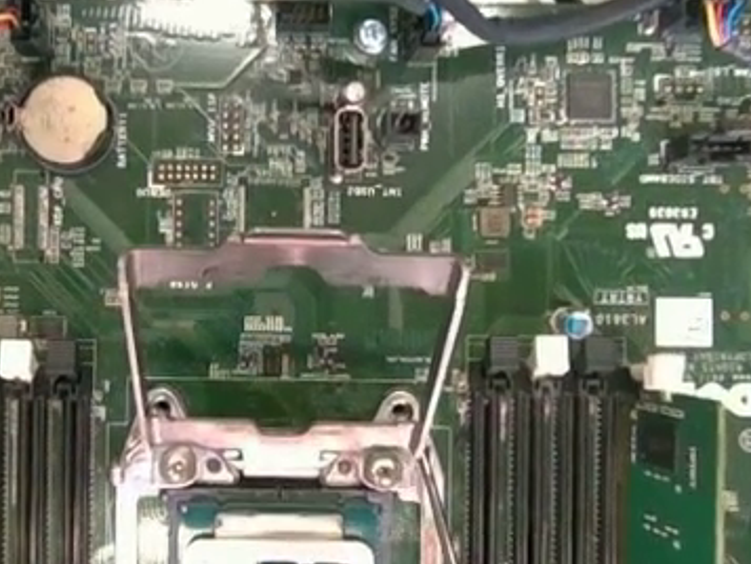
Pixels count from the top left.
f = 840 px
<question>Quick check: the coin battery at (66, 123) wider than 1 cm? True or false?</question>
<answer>True</answer>
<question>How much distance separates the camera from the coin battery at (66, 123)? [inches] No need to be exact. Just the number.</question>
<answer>7</answer>
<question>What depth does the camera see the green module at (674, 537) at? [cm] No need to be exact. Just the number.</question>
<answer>17</answer>
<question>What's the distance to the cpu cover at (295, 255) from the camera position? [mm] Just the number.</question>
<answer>192</answer>
